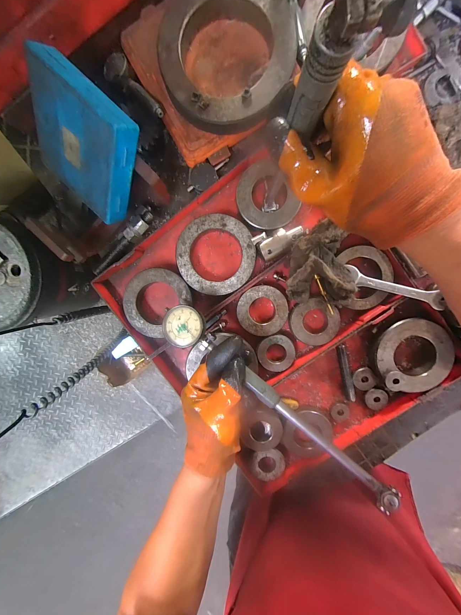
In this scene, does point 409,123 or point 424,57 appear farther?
point 424,57

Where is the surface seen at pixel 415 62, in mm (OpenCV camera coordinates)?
(259, -344, 319)

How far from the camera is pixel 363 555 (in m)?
0.303

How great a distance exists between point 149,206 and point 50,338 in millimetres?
983

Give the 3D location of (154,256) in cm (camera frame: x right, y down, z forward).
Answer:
(-12.5, -8.5, 37.4)

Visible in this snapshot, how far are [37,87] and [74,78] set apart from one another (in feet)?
0.181

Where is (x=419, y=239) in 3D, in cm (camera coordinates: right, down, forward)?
(12.8, -4.7, 15.5)

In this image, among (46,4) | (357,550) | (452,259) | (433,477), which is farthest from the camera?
(433,477)

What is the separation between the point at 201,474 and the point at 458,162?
1.660 feet

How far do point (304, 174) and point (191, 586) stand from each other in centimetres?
46.4

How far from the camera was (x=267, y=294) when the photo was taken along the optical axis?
1.161ft

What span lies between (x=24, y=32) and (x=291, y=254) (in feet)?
1.336

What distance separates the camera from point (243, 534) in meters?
0.451

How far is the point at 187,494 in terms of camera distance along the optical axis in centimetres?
26.7

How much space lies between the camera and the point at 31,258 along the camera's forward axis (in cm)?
58.3

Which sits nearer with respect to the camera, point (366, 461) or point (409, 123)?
point (409, 123)

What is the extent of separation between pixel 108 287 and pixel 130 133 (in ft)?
0.737

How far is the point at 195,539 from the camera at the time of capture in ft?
0.905

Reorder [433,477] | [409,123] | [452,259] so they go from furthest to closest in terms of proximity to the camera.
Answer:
[433,477] > [452,259] > [409,123]

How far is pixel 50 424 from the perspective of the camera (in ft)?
3.559

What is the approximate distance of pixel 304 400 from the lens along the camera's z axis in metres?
0.389

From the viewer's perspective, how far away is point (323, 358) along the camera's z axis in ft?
1.240

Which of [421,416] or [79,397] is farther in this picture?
[79,397]
